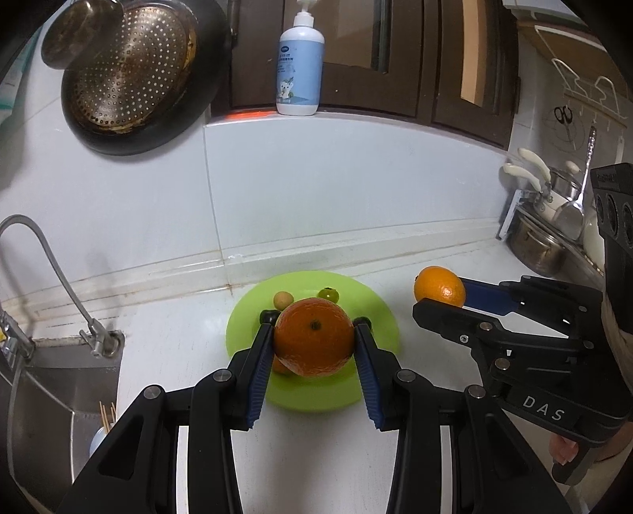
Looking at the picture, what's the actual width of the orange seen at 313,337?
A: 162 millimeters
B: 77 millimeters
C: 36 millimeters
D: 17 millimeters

C: 36 millimeters

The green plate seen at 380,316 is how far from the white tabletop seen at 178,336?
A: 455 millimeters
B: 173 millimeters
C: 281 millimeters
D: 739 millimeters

C: 281 millimeters

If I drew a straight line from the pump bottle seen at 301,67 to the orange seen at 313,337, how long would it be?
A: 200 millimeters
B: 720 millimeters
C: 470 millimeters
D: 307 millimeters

D: 307 millimeters

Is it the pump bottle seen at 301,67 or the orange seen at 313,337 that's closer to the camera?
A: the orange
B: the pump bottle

A: the orange

